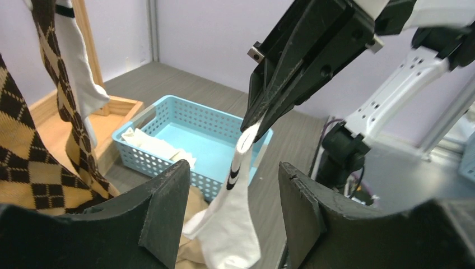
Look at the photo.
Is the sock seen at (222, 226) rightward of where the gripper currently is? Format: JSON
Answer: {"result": false}
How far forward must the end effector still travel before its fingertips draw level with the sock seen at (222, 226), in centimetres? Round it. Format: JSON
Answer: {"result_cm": 3}
